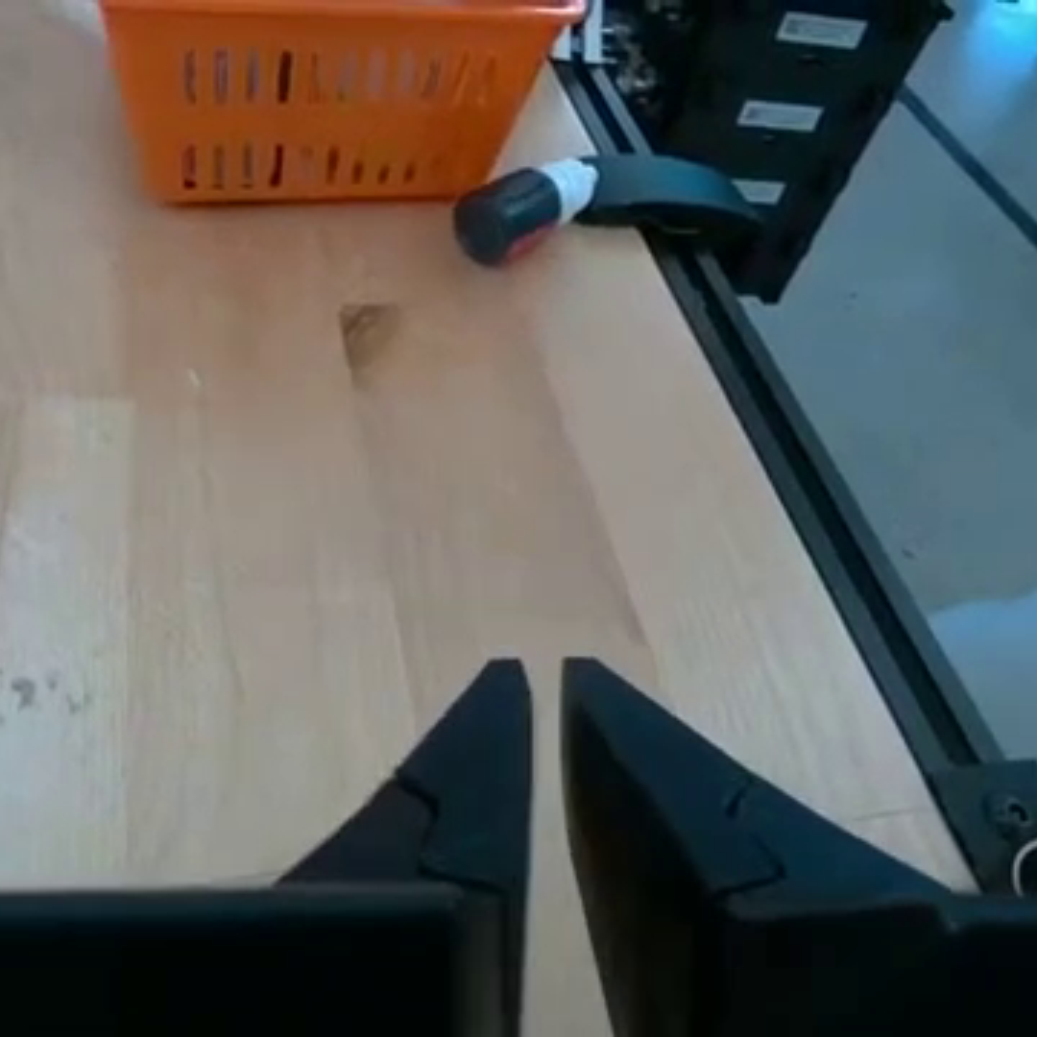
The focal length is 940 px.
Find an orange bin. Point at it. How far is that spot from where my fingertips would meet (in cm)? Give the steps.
Where the fingertips would meet: at (537, 691), depth ≈ 11.0 cm
Orange bin: at (301, 99), depth ≈ 21.6 cm
Ahead = object depth - fingertip depth = 21.6 - 11.0 = 10.6 cm
Right of the fingertips ≈ -4.5 cm
Down from the fingertips ≈ -11.9 cm
Total distance = √(ahead² + right² + down²) = √(10.6² + (-4.5)² + (-11.9)²) = 16.6 cm
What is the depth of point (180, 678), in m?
0.157
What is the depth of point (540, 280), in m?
0.246
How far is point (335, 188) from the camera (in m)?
0.243
